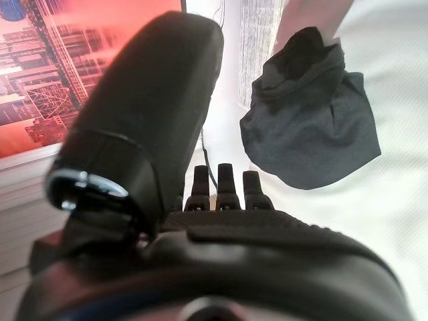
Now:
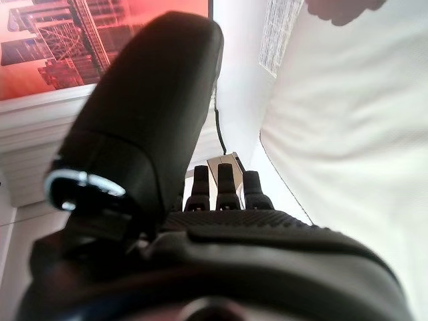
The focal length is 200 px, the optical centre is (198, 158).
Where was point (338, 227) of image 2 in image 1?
hidden
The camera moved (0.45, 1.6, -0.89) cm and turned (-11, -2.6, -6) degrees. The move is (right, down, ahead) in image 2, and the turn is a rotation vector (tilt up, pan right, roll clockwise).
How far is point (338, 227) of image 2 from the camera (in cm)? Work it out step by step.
Same point in image 1: hidden, so can't triangulate
Estimated depth: about 44.2 cm
